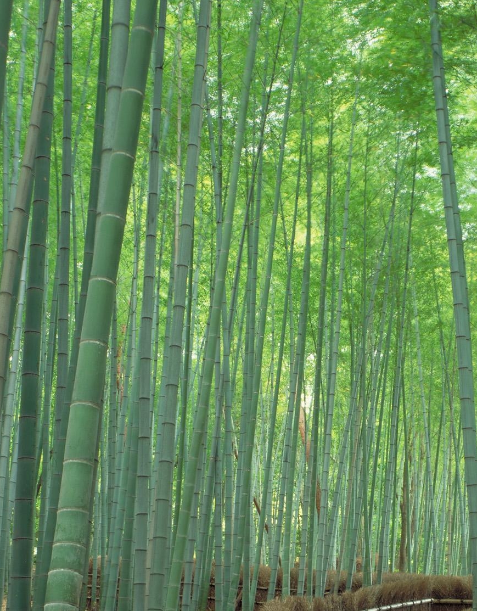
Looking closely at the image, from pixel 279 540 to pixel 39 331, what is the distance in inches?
253

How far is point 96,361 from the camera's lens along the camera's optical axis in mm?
2339

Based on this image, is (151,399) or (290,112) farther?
(290,112)

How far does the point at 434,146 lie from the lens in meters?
7.42

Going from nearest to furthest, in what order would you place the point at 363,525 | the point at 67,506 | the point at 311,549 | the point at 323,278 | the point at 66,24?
the point at 67,506, the point at 66,24, the point at 323,278, the point at 311,549, the point at 363,525

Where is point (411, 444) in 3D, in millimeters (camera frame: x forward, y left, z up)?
(12642, -2250, -1810)

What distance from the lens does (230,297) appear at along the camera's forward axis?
681 centimetres

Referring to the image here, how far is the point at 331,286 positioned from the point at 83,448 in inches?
320

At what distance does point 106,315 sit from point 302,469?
37.9 feet

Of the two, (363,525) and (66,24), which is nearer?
(66,24)

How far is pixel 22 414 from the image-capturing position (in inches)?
111

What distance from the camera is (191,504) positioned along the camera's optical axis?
438 centimetres

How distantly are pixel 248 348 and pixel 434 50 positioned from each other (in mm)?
2341

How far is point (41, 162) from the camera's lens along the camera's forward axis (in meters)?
2.89

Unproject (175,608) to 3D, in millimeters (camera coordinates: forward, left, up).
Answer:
(4216, 260, -1280)

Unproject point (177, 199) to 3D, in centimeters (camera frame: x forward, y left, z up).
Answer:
(545, 32, 58)

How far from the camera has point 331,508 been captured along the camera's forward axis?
9378 millimetres

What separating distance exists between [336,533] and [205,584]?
5.74m

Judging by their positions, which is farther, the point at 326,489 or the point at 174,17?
the point at 326,489

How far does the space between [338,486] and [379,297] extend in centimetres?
187

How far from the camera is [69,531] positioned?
2.33 meters

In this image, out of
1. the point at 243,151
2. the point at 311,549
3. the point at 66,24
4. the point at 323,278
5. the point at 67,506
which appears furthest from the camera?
the point at 311,549

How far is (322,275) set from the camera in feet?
23.4
